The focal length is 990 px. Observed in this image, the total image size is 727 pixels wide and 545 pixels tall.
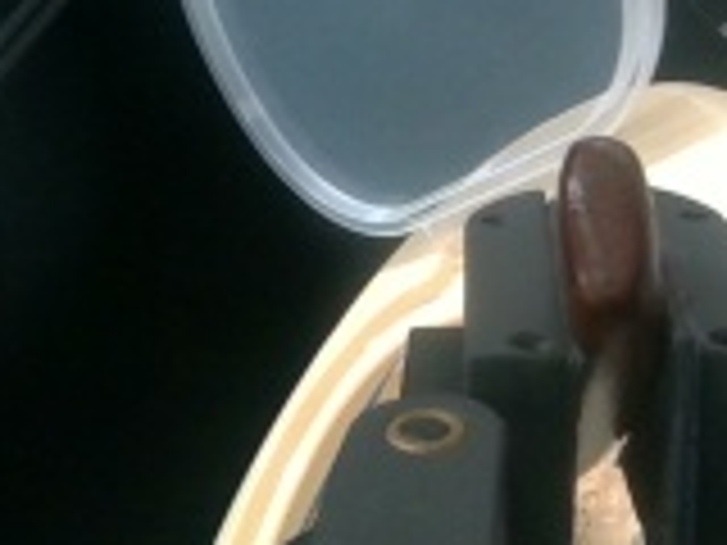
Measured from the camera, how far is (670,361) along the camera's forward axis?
0.08m

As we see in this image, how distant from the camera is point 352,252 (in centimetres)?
142.6

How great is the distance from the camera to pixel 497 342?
8.1cm

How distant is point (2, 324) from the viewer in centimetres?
119.2

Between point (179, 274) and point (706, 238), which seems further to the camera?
point (179, 274)

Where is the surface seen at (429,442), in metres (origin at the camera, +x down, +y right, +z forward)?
(0.012, 0.005, 0.071)

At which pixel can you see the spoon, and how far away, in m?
[606,229], 0.089 m

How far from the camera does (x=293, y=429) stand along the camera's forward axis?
0.29 m

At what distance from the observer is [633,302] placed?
0.280ft

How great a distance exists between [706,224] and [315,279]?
129.4 cm

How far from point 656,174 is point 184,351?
44.61 inches

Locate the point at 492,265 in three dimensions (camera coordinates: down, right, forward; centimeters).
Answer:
(-0.1, 1.3, 9.3)

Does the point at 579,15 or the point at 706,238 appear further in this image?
the point at 579,15

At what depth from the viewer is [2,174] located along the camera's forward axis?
4.001 ft

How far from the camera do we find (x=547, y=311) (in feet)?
0.28

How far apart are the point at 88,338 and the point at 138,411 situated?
10.6cm

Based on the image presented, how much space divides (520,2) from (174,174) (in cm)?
115.4
